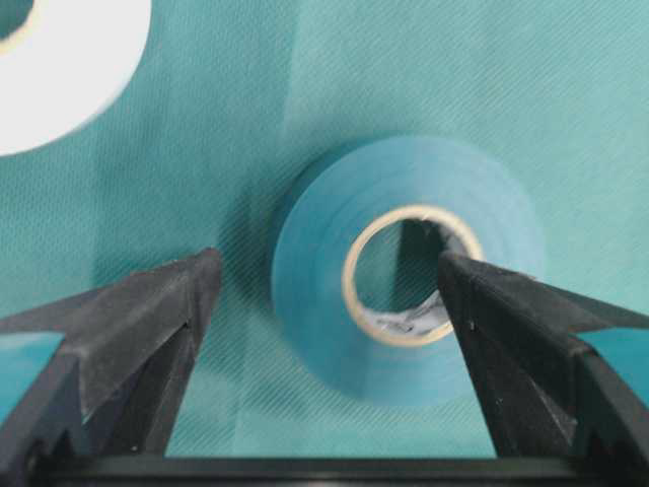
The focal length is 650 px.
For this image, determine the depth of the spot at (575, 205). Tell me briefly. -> About 187 millimetres from the camera.
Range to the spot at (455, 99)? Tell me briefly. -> Approximately 175 millimetres.
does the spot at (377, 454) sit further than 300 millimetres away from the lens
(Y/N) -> N
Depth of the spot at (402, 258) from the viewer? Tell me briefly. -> I'd say 178 millimetres.
